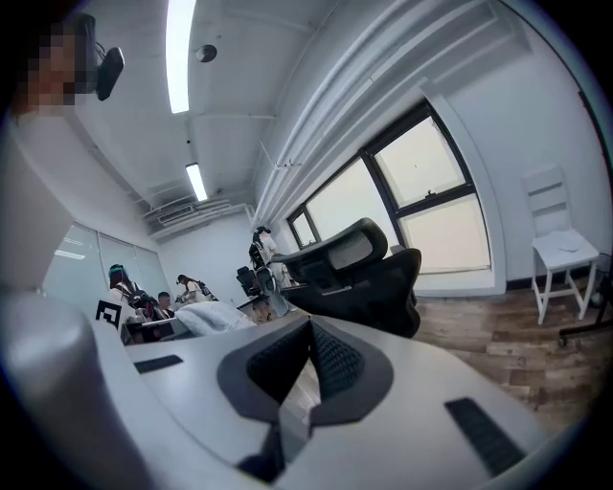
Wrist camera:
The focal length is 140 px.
The spot at pixel (204, 216) — depth? 318 centimetres
Does the chair at pixel (364, 272) fall at a range of less than 24 centimetres from the camera? nope
From this vantage point, how far off is the garment at pixel (215, 317)? 18 centimetres
Please tell me the depth of the spot at pixel (284, 208) as seen from the camera. 301 centimetres
I'm trying to figure out if the spot at pixel (368, 208) or the spot at pixel (196, 270) is closer to the camera. Which? the spot at pixel (368, 208)
